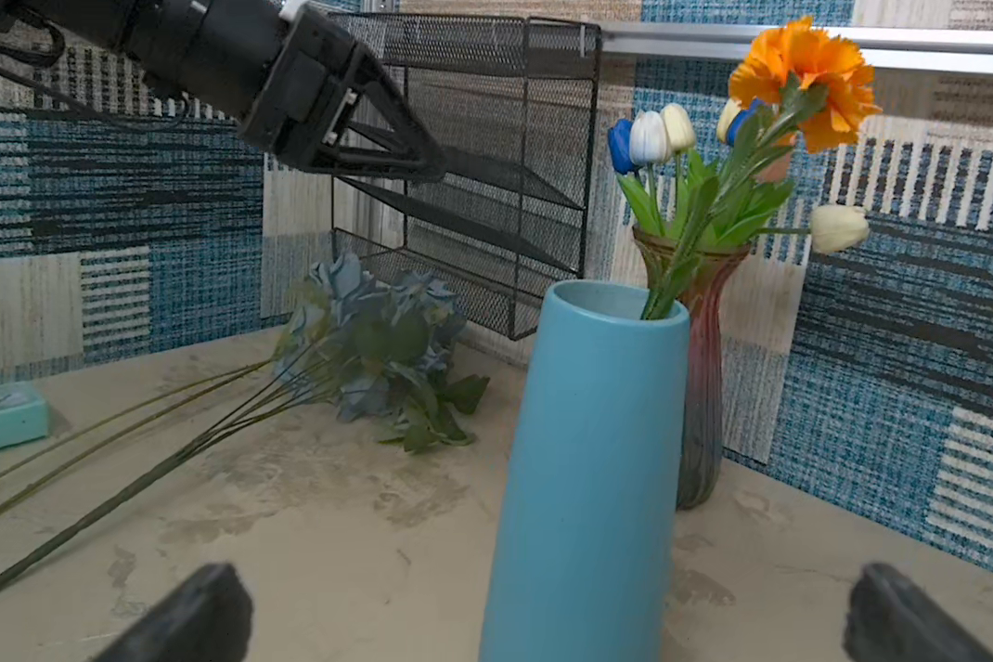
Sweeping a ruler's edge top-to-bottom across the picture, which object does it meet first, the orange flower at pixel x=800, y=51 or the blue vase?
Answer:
the orange flower
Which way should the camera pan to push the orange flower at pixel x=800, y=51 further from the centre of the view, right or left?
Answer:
left
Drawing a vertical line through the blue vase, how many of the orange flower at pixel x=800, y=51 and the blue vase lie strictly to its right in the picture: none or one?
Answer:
one
